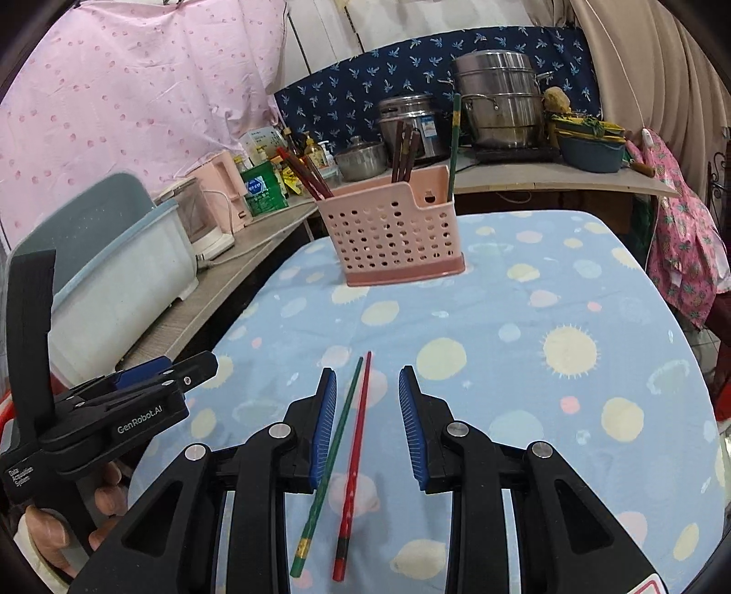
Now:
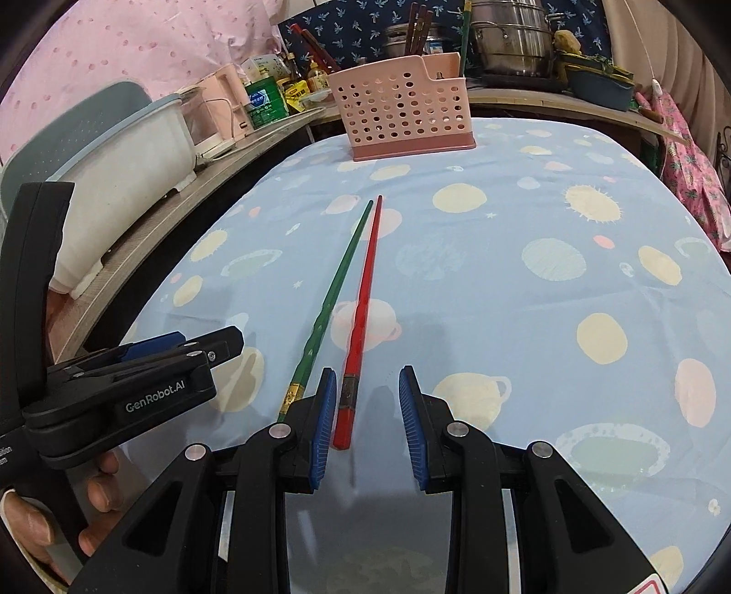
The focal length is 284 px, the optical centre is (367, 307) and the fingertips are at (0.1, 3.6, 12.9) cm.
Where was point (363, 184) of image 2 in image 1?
[355, 329]
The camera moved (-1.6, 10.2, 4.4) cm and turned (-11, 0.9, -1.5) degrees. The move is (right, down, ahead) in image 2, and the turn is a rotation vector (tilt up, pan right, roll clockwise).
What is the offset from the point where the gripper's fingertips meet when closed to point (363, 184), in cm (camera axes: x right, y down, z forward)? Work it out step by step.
Match in image 1: (355, 329)
Lens distortion: too large to triangulate
Estimated depth: about 31.2 cm
Right of the camera: about -0.5 cm
Down from the camera: about -14.4 cm
From the fingertips = (right, down, depth) - fingertips = (-0.5, -14.4, 31.2) - (0.1, 3.6, 12.9) = (-0.6, -18.0, 18.3) cm
Between the fingers? no
